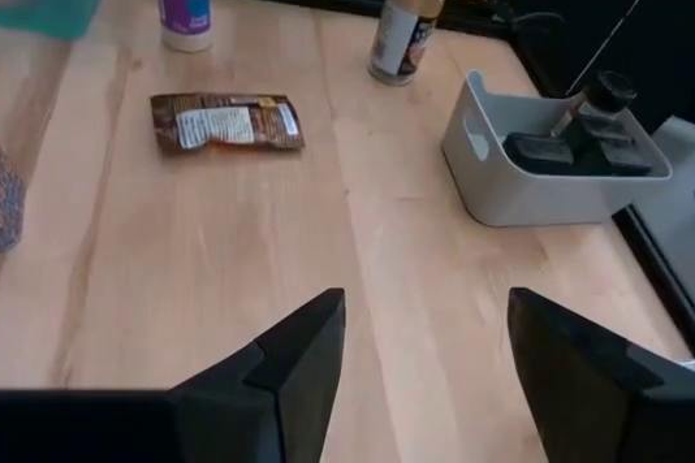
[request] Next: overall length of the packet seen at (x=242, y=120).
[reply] I'd say 121 mm.
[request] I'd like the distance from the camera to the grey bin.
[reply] Depth: 372 mm.
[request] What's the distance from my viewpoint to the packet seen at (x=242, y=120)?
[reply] Roughly 374 mm.
